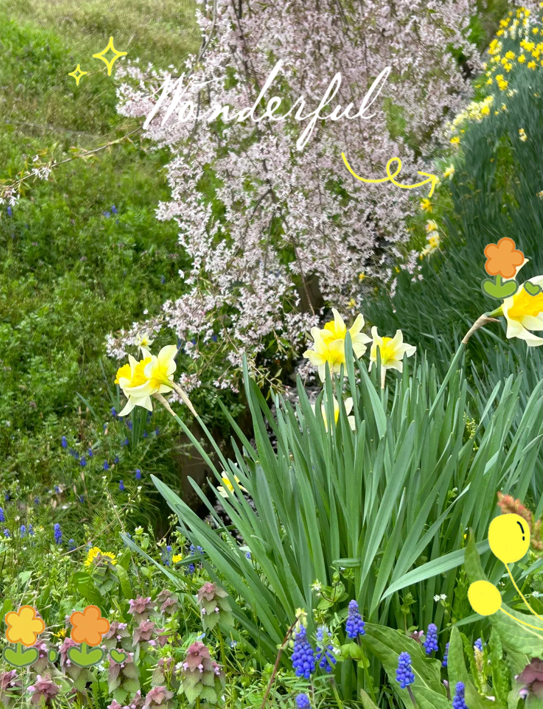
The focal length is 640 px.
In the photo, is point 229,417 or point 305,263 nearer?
point 229,417

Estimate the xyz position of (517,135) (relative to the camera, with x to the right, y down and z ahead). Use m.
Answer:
(1.55, -1.38, 4.00)

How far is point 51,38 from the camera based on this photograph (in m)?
7.85

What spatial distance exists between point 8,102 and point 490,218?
5.63 meters

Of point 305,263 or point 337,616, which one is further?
point 305,263

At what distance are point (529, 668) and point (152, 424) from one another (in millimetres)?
3148

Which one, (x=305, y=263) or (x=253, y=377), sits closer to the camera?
(x=253, y=377)

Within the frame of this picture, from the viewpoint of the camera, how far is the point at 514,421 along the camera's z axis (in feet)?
6.86

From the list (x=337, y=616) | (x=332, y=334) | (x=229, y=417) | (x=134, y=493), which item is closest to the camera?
(x=337, y=616)

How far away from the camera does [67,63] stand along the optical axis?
7621 mm

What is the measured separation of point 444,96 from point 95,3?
8326 millimetres

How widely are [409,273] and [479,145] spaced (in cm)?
115

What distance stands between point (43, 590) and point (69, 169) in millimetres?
5140

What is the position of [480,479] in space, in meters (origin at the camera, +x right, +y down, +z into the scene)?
(0.43, 0.26, 1.31)

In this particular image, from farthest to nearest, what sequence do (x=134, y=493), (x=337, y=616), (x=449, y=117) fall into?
1. (x=449, y=117)
2. (x=134, y=493)
3. (x=337, y=616)

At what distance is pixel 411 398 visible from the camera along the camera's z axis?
4.88 feet

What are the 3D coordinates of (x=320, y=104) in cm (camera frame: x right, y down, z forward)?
(22, -109, 279)

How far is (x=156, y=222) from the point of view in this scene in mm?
5756

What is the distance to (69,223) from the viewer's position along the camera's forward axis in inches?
216

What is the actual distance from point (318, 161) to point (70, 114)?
15.8ft

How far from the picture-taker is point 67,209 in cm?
554

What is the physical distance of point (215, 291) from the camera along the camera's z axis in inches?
125

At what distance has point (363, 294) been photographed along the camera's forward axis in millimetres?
3935
